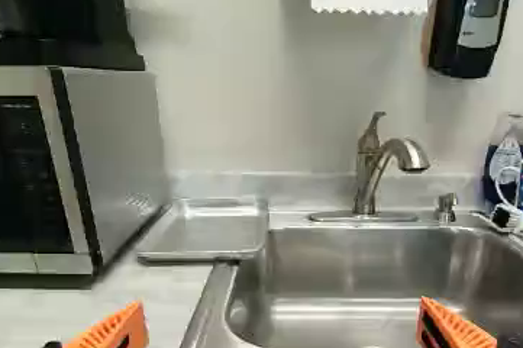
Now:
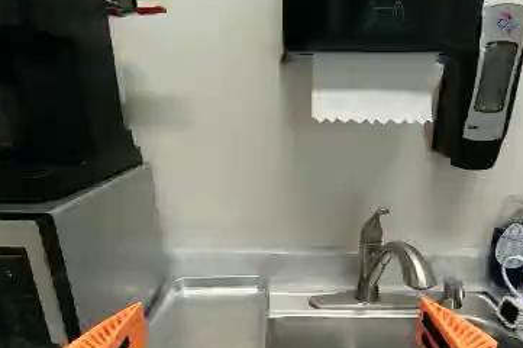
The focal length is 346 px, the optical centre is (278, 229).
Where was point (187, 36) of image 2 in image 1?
out of view
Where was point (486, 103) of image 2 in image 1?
[480, 8]
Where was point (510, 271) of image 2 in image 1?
[503, 186]
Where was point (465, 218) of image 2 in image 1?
[460, 138]
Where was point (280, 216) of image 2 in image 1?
[279, 137]
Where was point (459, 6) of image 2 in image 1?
out of view
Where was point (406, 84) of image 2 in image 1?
out of view
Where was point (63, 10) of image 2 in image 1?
out of view
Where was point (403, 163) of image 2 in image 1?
[400, 80]
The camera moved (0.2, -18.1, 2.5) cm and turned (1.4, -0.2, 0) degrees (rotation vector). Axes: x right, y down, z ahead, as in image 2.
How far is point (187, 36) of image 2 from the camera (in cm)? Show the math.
Match in image 1: out of view, so can't triangulate
Depth: about 72.3 cm
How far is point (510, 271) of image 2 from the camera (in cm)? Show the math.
Match in image 1: (503, 186)
Lens distortion: small
Corrected for the turn = (503, 186) rotated by (-1.4, 0.2, 0) degrees = (504, 194)
Parallax in y = 194 - 271 = -77 px
Pixels from centre = 194 - 229 = -35 px
Depth = (focal length * move down - pixels from centre * move ahead) / parallax = (346 * (-18.1) - (-35) * 2.5) / (-77) = (-6262.6 - (-87.5)) / (-77) = -6175.1 / (-77) = 80.2 cm
